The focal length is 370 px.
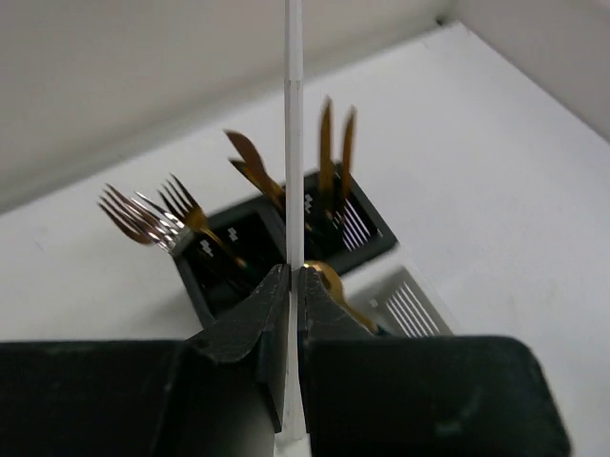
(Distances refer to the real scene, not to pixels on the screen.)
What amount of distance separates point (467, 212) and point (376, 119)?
0.200 metres

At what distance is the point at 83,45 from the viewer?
39.9 cm

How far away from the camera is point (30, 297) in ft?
1.382

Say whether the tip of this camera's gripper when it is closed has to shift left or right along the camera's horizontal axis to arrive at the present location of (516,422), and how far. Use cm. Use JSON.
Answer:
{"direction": "right", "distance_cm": 2.2}

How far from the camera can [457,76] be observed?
0.643 meters

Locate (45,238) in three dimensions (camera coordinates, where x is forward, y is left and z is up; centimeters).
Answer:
(45.4, 32.3, -0.6)

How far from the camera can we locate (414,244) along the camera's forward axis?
0.489 meters

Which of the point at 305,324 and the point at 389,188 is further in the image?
the point at 389,188

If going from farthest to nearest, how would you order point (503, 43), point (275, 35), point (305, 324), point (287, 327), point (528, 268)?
point (503, 43), point (275, 35), point (528, 268), point (287, 327), point (305, 324)

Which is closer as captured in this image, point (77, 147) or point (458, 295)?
point (458, 295)

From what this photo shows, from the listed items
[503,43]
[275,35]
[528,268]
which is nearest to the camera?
[528,268]

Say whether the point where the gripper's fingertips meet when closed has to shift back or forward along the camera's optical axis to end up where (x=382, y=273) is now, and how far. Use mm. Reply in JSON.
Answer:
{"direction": "forward", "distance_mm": 179}

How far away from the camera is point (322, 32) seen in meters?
0.595

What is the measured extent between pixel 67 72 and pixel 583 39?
2.367ft

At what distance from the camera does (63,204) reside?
0.477 meters

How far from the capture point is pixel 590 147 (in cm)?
59.3

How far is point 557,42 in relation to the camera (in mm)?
600

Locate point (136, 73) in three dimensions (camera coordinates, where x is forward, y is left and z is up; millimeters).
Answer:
(465, 215, 201)

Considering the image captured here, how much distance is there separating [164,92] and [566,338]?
608 millimetres

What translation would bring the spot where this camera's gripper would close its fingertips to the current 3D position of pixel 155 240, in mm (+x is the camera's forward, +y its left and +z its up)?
(151, 117, 11)

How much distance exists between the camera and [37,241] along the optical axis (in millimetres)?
452

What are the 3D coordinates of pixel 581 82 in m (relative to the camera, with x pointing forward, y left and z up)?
(0.597, -0.444, 0.245)

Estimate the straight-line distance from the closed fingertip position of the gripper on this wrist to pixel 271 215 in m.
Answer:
0.199

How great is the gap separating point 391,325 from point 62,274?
38.1 centimetres

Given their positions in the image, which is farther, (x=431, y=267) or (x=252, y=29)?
(x=252, y=29)

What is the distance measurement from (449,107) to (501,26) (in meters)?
0.208

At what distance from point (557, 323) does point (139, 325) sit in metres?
0.499
